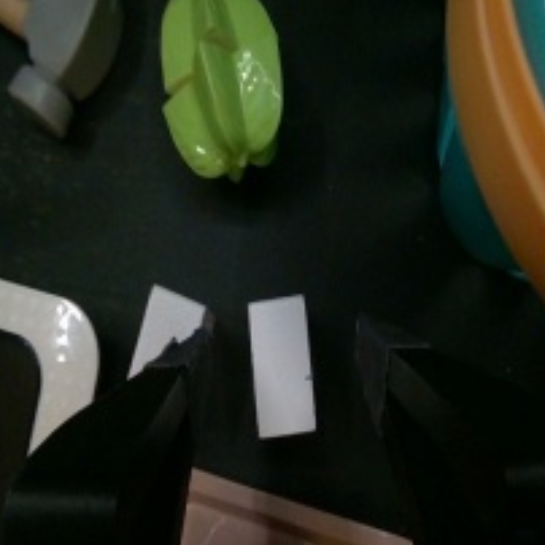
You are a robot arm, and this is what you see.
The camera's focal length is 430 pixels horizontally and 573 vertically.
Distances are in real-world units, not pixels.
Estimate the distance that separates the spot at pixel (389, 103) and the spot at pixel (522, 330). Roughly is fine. approximately 9cm
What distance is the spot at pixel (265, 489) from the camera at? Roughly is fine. approximately 16cm
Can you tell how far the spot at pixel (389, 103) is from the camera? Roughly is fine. approximately 18cm
